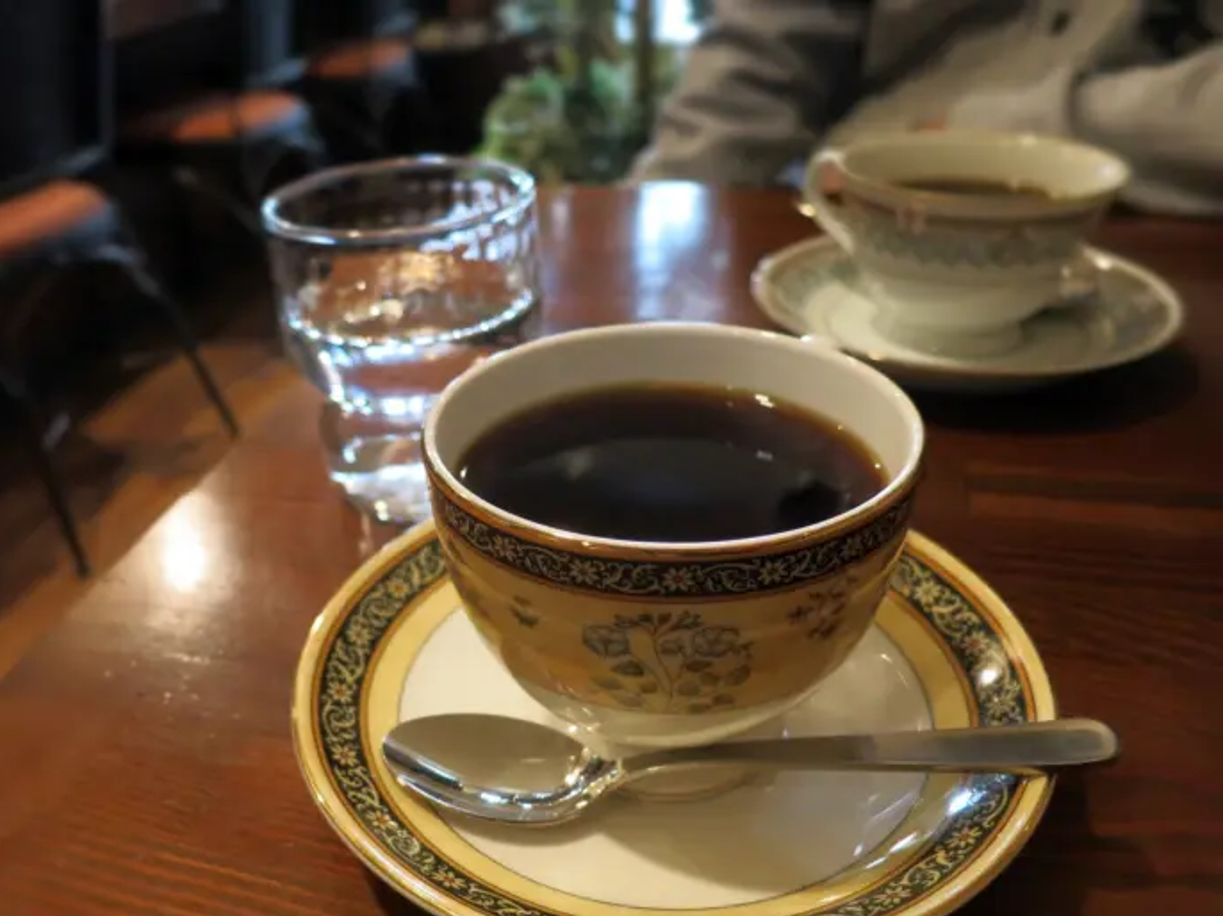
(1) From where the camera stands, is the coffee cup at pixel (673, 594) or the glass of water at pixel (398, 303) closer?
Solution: The coffee cup.
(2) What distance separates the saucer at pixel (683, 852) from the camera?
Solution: Approximately 336 millimetres.
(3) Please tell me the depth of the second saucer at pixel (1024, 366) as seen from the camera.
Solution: Approximately 495 millimetres.
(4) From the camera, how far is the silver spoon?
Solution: Approximately 349 millimetres.
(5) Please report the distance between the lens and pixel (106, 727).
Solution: Approximately 385 millimetres.
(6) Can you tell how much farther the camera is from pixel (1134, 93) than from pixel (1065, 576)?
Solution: Approximately 286 millimetres.
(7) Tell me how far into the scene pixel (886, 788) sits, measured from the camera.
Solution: Approximately 347 millimetres.
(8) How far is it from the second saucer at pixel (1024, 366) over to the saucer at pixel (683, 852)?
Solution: Approximately 222 millimetres.
